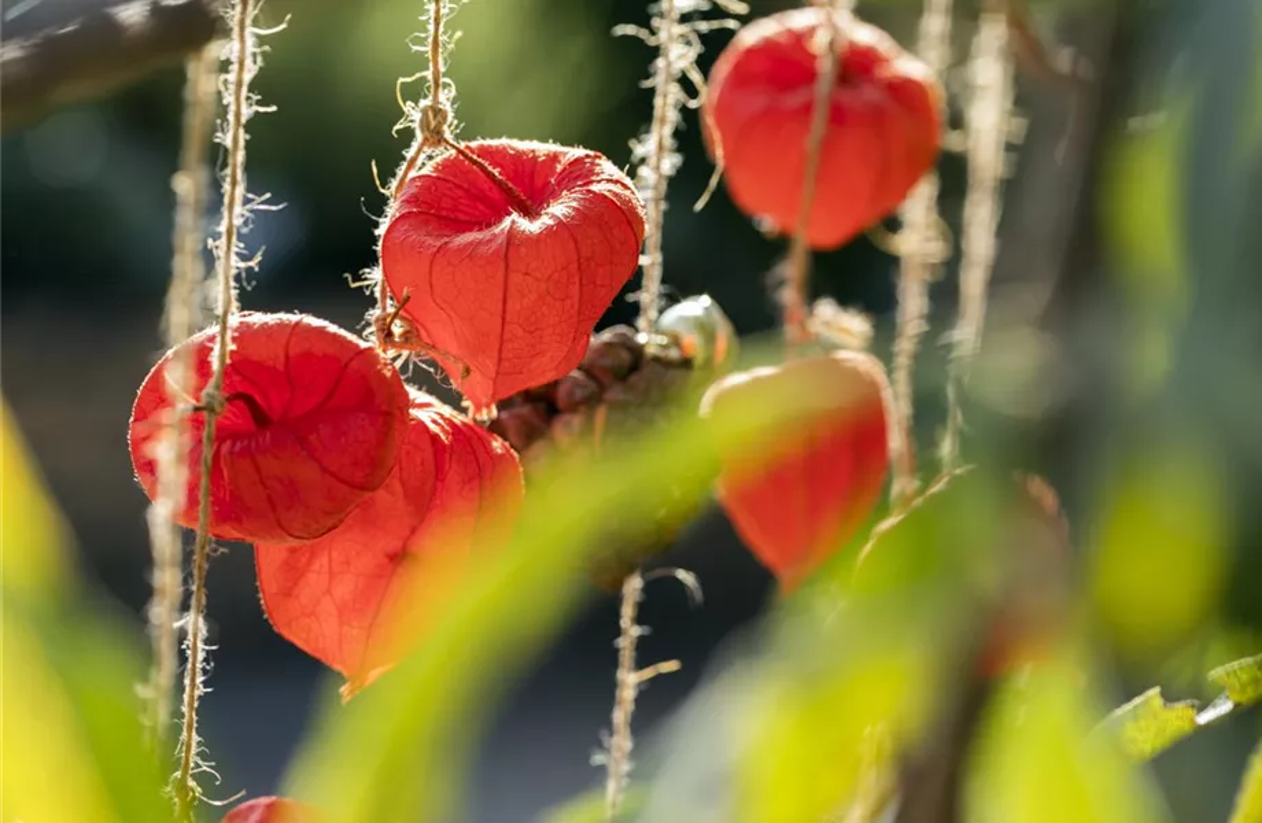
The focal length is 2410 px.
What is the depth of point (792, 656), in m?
0.292
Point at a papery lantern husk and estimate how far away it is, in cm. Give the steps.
Position in the image: (805, 458)
Endpoints: (781, 585), (833, 354)
Size in the image = √((833 − 781)² + (585 − 354)²) = 237 px
Physical size ≈ 5.1 cm
Depth = focal length × physical size ÷ size in the image = 2410 × 5.1 ÷ 237 = 51.9 cm
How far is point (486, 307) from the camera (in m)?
0.390
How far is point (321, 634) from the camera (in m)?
0.406
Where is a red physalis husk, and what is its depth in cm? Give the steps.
Position in the image: (395, 549)
Endpoints: (302, 648), (497, 439)
Size in the image = √((497 − 302)² + (648 − 439)²) = 286 px
Physical size ≈ 4.7 cm
Depth = focal length × physical size ÷ size in the image = 2410 × 4.7 ÷ 286 = 39.6 cm
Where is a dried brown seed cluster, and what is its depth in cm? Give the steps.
Position in the image: (600, 417)
Endpoints: (600, 332), (608, 590)
Size in the image = √((608 − 600)² + (590 − 332)²) = 258 px
Physical size ≈ 4.7 cm
Depth = focal length × physical size ÷ size in the image = 2410 × 4.7 ÷ 258 = 43.9 cm
